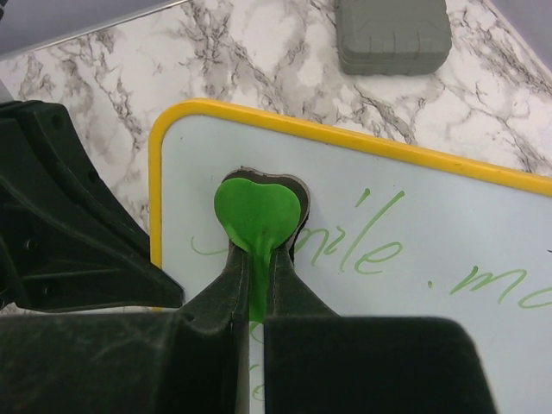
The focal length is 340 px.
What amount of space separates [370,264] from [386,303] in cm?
2.4

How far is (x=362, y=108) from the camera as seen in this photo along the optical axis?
15.34 inches

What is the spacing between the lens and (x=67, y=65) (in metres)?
0.411

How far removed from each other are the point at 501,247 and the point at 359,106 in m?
0.280

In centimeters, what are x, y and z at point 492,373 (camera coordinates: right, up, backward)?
(11.2, -8.6, -17.5)

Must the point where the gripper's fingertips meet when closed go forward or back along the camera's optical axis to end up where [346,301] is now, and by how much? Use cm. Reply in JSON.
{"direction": "forward", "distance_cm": 2.1}

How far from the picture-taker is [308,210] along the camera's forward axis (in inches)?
5.65

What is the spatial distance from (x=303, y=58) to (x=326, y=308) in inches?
15.33

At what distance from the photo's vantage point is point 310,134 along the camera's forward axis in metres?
0.138

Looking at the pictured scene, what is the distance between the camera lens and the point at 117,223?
0.181 metres

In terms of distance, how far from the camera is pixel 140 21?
42.9 centimetres

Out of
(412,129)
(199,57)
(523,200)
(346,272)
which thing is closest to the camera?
(523,200)

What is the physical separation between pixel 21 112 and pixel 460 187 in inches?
7.78

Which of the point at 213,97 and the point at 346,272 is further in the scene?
the point at 213,97

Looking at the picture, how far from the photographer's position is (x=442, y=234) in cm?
14.7

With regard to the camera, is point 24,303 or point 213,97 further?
point 213,97

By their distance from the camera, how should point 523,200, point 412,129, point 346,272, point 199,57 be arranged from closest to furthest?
point 523,200 → point 346,272 → point 412,129 → point 199,57

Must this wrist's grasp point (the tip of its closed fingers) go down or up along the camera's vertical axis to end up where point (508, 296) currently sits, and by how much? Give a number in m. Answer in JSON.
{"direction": "down", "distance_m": 0.021}

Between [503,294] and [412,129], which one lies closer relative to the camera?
[503,294]

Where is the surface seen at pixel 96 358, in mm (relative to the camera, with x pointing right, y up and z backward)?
(-17, -14, -31)

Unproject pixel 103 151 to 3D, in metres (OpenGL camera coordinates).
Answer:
(-0.196, 0.064, -0.376)

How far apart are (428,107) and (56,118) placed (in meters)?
0.368

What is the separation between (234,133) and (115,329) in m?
0.120

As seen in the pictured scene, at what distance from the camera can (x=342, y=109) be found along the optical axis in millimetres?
389

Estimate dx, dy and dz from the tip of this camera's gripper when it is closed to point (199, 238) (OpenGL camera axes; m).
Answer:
(-0.034, 0.005, -0.021)

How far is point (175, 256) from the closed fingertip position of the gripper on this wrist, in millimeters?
56

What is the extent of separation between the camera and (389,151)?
136mm
